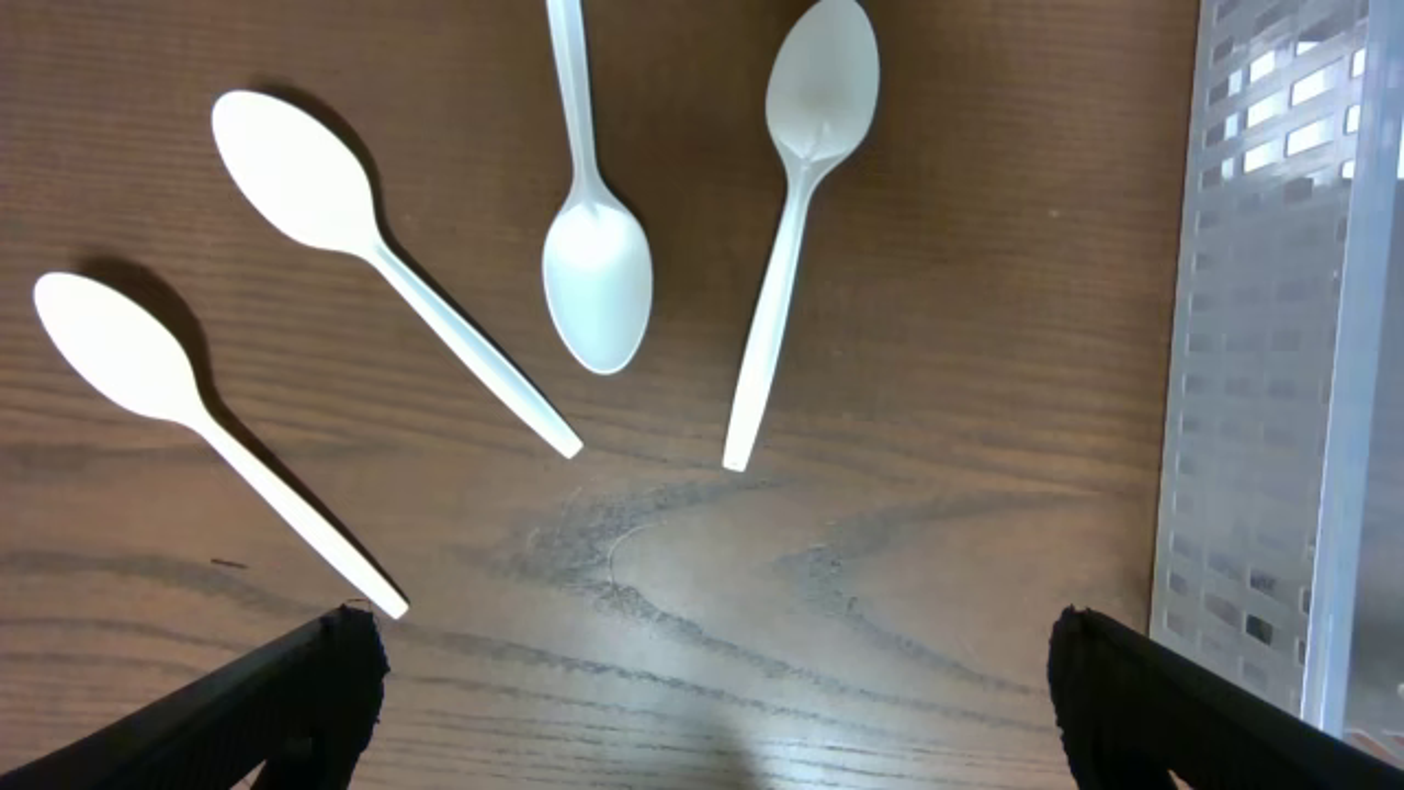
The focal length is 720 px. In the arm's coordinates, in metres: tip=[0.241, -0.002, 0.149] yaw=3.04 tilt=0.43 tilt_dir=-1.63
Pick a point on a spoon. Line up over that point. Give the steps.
Spoon: at (295, 167)
Spot straight below the gripper: (713, 475)
Offset right in the picture ~ -0.147 m
Offset up in the picture ~ 0.107 m
Picture right, in the arm's axes = (cos(yaw), sin(yaw)) = (cos(3.04), sin(3.04)) = (-0.995, 0.101)
Picture up, in the arm's axes = (-sin(yaw), cos(yaw)) = (-0.101, -0.995)
Move = offset right * picture right + offset up * picture up = -0.147 * (-0.995, 0.101) + 0.107 * (-0.101, -0.995) = (0.135, -0.121) m
Target = tip + move = (0.241, -0.002) + (0.135, -0.121) = (0.376, -0.123) m
Distance to move = sqrt(0.135**2 + (-0.121)**2) = 0.181 m
Lined up already (within 0.02 m)? 0.181 >= 0.02, so no
